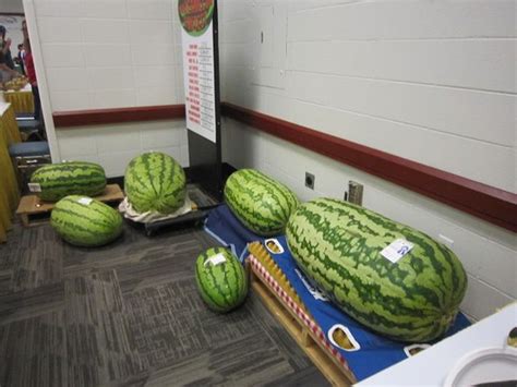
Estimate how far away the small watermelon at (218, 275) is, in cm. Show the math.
Endpoints: (221, 247), (221, 312)
Real size ≈ 35.2 cm
Size in pixels = 312 − 247 = 65 px
Focal length ≈ 350 px
Depth = focal length × real size / size in pixels = 350 × 35.2 / 65 = 189.5 cm
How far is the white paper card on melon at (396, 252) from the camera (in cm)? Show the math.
Endpoints: (386, 259), (407, 240)
Real size ≈ 10.9 cm
Size in pixels = √((407 − 386)² + (259 − 240)²) = 28 px
Depth = focal length × real size / size in pixels = 350 × 10.9 / 28 = 136.2 cm
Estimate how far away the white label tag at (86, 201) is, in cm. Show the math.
Endpoints: (77, 200), (91, 202)
Real size ≈ 10.2 cm
Size in pixels = √((91 − 77)² + (202 − 200)²) = 14 px
Depth = focal length × real size / size in pixels = 350 × 10.2 / 14 = 255.0 cm
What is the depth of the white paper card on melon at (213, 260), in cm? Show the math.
Endpoints: (204, 264), (225, 256)
Real size ≈ 12.1 cm
Size in pixels = √((225 − 204)² + (264 − 256)²) = 22 px
Depth = focal length × real size / size in pixels = 350 × 12.1 / 22 = 192.5 cm
